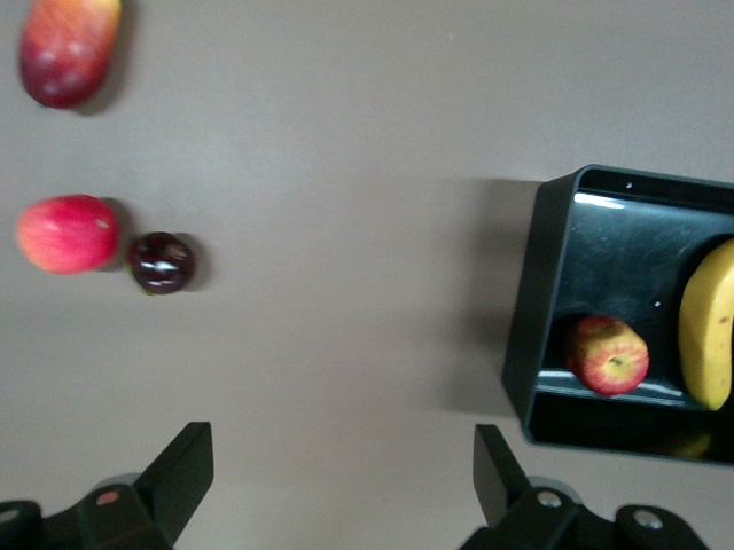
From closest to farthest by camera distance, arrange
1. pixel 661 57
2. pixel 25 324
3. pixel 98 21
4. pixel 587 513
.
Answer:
pixel 587 513, pixel 98 21, pixel 661 57, pixel 25 324

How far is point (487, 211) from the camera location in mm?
449

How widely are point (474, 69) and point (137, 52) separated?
32.2 centimetres

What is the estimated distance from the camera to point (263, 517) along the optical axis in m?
0.513

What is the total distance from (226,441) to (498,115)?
45.0 cm

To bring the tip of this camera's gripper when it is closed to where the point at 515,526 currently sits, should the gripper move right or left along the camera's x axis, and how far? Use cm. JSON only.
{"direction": "right", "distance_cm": 4.1}

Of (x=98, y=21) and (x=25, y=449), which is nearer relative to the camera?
(x=98, y=21)

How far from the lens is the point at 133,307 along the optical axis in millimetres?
466

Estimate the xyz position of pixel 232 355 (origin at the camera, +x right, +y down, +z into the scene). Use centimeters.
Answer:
(-14.9, 8.1, 47.6)

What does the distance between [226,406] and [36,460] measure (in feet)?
0.753

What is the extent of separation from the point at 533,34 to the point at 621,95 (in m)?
0.104

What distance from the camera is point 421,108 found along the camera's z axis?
0.430 m

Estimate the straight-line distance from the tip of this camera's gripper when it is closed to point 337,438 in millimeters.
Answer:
350

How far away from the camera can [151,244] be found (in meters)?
0.407

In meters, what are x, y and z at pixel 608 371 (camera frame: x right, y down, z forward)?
(0.222, 0.086, 0.412)

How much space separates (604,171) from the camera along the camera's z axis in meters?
0.347

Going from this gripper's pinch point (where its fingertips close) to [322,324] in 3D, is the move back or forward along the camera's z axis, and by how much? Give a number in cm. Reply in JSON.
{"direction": "forward", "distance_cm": 30.6}

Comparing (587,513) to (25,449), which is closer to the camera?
(587,513)

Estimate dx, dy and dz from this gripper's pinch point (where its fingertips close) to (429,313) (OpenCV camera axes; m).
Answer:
(0.072, -0.027, 0.304)

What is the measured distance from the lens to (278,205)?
0.447 meters

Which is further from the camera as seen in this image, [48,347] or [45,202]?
[48,347]

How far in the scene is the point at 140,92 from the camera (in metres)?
0.425

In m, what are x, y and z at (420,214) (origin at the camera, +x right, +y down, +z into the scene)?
(0.050, -0.066, 0.449)

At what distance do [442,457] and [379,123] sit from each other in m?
0.367

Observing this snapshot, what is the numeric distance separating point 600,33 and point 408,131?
202mm

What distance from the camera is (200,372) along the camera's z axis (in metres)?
0.480

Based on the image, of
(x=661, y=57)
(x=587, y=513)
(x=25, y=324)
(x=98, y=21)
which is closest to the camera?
(x=587, y=513)
